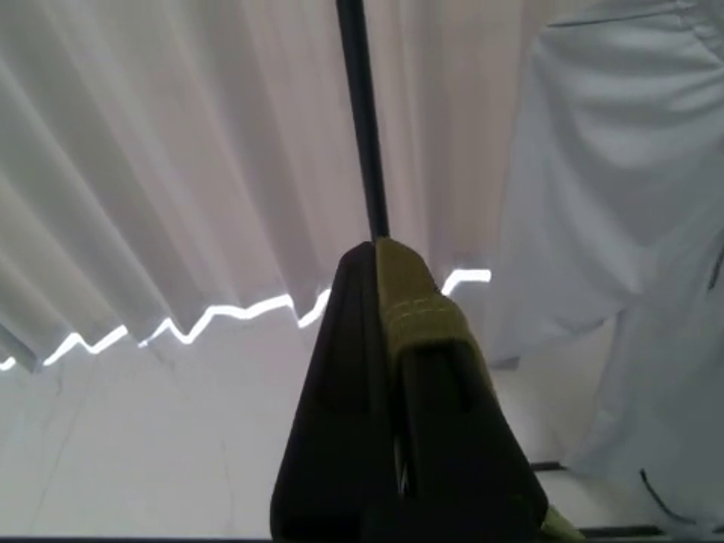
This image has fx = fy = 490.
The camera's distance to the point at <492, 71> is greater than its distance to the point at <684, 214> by 21.7 inches.
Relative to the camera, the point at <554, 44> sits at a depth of 20.8 inches.
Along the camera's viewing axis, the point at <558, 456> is 45.2 inches out.
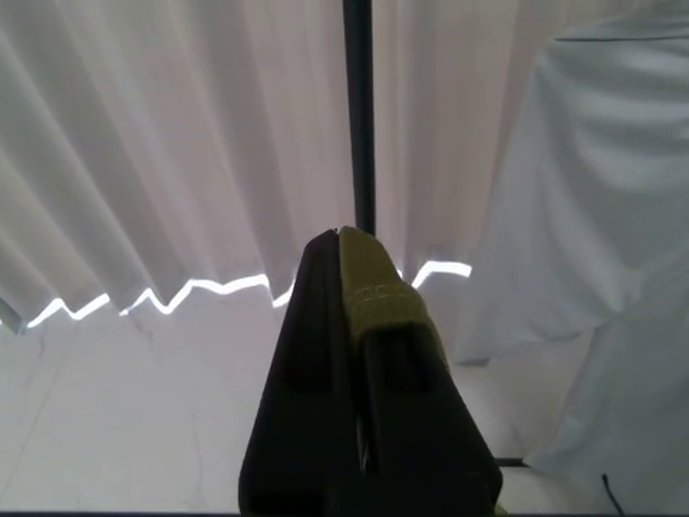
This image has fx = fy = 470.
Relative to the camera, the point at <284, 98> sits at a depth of 42.1 inches.
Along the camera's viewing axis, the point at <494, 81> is 41.4 inches out.
